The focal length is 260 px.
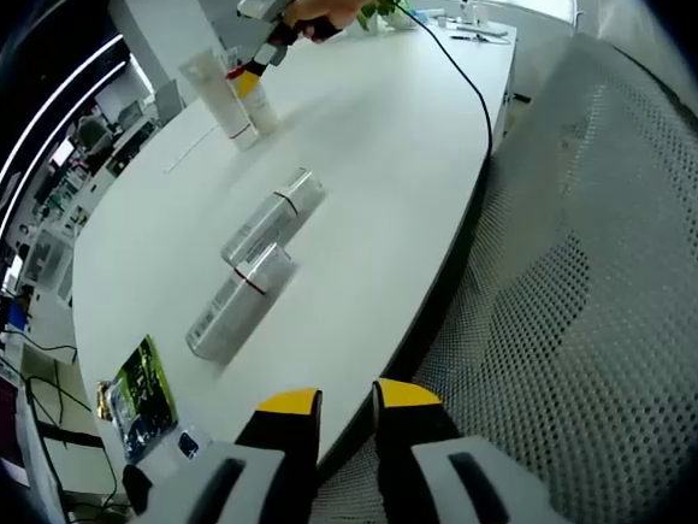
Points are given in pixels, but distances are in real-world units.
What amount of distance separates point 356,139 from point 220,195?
20.1 centimetres

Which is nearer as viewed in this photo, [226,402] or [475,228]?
[226,402]

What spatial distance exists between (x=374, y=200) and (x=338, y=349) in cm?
14.3

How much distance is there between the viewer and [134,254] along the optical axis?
1.055 ft

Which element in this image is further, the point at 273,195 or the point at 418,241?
the point at 273,195

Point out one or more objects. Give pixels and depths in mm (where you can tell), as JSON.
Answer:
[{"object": "green packet", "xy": [138, 381]}, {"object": "white table", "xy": [367, 158], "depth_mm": 278}, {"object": "black cable", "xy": [486, 113]}, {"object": "white tube", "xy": [217, 92], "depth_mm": 268}, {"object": "grey mesh chair", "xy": [584, 278]}]

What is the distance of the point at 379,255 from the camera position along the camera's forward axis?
0.693 feet

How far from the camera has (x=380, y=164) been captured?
0.268 m

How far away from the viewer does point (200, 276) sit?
0.250 metres

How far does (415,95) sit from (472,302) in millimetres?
344

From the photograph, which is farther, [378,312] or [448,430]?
[378,312]

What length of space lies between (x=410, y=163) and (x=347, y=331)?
0.190 meters

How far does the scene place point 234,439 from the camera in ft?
0.516

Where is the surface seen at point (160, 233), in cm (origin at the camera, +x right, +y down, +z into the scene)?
(-29.9, -4.8, 32.2)

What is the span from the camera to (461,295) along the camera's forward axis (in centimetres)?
18.8

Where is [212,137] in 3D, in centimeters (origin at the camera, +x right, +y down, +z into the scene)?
(-29.7, -27.3, 45.0)

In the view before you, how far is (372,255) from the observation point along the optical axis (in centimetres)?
21.3

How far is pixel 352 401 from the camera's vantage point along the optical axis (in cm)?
15.9
